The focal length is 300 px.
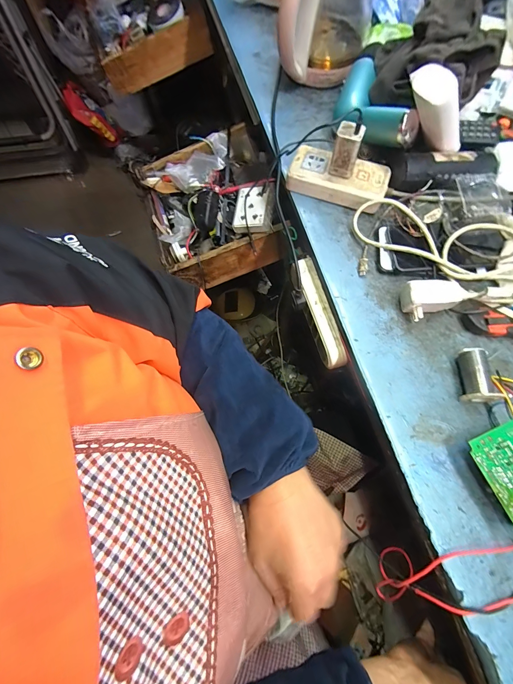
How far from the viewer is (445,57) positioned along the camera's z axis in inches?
14.42

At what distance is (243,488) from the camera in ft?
0.91

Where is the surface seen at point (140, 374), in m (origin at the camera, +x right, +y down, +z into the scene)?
(-0.077, 0.022, 0.203)

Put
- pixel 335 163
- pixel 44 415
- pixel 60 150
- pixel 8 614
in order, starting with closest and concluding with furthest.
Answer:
pixel 8 614
pixel 44 415
pixel 335 163
pixel 60 150

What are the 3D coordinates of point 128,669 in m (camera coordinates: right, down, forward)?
(-0.067, 0.172, 0.157)

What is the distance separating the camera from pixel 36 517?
0.405ft

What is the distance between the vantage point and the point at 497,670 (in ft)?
0.90

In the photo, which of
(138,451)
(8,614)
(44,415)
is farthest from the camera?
(138,451)

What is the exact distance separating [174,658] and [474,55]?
0.67m

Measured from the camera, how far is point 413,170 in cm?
43.1

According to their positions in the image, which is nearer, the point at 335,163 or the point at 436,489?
the point at 436,489

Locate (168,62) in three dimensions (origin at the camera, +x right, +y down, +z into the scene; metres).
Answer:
(-0.266, -0.846, 0.933)

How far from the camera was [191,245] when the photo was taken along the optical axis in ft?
2.16

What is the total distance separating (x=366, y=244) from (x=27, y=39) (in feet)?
5.23

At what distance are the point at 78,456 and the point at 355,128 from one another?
47.6cm

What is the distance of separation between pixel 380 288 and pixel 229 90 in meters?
1.34

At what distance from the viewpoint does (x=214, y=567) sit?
0.673 ft

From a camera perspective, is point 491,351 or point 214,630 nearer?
point 214,630

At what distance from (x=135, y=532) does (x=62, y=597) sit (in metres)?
0.05

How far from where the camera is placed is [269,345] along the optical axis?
1190 millimetres

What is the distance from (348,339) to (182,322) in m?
0.22

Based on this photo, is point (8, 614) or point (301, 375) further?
point (301, 375)

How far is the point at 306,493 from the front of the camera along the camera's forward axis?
0.952 feet
